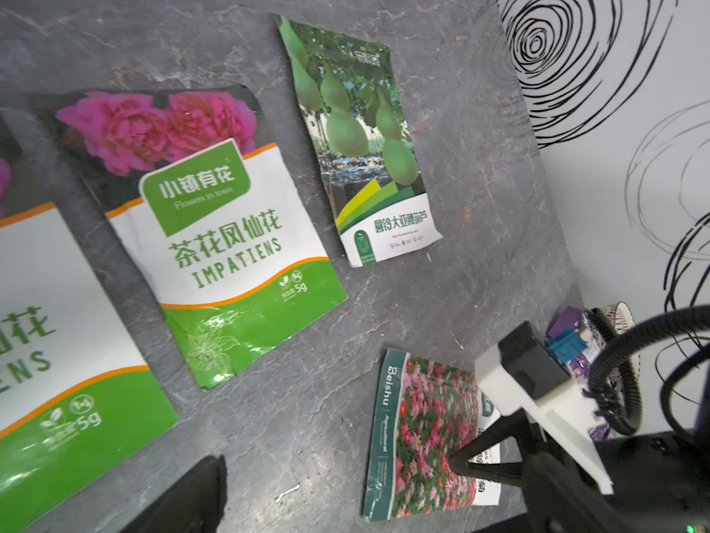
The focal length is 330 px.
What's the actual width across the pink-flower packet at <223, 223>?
10.4 centimeters.
